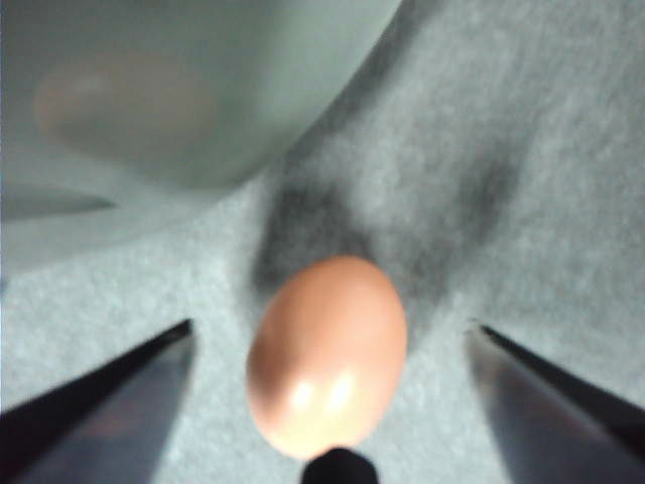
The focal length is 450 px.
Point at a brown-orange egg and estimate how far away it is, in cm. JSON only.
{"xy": [328, 355], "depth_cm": 11.6}
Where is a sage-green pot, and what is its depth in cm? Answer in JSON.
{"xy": [182, 91], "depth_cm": 5.2}
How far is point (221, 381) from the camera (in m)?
0.163
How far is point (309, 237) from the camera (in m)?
0.149
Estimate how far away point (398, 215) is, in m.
0.144
